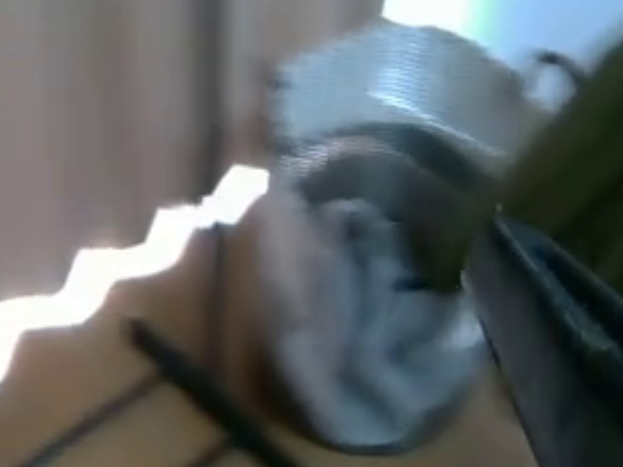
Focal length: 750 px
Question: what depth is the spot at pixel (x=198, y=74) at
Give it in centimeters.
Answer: 112.5 centimeters

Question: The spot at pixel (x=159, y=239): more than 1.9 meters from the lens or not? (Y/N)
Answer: N

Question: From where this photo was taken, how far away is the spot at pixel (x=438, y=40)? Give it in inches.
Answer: 43.7 inches

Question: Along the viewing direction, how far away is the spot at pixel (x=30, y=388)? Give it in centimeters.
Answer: 107.8 centimeters

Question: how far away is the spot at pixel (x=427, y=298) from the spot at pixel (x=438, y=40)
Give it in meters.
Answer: 0.514 meters

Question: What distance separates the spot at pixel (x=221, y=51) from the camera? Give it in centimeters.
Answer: 113.7 centimeters

